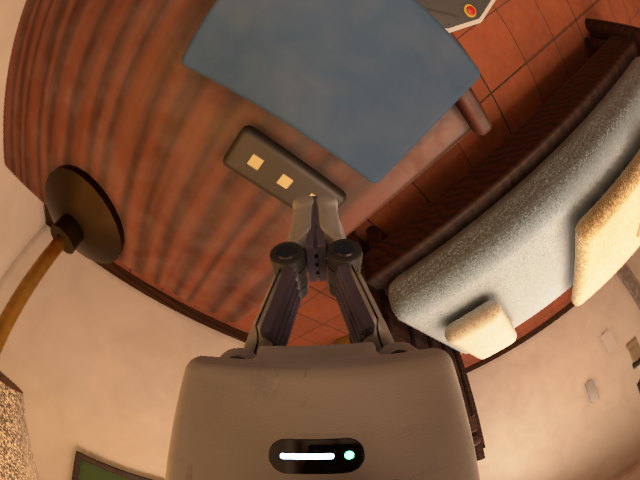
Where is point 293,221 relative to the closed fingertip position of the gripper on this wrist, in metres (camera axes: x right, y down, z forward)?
(-0.011, -0.002, -0.015)

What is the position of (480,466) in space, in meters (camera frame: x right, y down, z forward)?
(2.309, 3.259, 1.896)

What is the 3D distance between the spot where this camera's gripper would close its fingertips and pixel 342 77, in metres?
0.126

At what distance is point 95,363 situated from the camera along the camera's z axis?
95.7 centimetres

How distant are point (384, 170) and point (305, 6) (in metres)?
0.161

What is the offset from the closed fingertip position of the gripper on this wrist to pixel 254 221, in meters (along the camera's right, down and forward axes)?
(-0.076, -0.015, 0.151)

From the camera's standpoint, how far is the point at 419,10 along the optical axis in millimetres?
122

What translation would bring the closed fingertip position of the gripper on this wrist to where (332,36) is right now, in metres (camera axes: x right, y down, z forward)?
(0.012, -0.147, 0.006)

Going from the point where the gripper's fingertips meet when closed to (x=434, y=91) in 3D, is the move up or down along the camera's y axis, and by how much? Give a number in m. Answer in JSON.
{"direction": "up", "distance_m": 0.119}

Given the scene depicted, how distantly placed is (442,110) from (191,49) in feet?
0.724

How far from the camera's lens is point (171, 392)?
4.068 feet

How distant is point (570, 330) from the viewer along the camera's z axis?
2.019m

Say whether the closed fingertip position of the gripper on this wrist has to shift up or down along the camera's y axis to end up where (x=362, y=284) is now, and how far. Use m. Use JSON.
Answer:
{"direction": "down", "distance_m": 0.024}

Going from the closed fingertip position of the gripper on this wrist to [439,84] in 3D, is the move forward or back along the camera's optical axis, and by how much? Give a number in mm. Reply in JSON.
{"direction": "forward", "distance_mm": 27}

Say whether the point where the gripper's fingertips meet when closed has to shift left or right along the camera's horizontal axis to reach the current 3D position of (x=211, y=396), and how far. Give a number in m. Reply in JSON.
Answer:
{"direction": "left", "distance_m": 0.023}

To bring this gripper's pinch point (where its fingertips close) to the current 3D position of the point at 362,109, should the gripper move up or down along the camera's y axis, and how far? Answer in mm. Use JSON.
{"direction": "up", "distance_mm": 100}

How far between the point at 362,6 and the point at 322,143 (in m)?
0.125

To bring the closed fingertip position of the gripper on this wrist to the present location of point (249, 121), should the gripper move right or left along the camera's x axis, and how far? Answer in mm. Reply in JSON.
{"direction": "left", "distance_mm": 66}

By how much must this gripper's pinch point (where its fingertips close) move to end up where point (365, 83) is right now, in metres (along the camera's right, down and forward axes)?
(0.039, -0.118, 0.031)

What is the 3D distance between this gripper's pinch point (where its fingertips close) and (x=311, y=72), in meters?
0.126
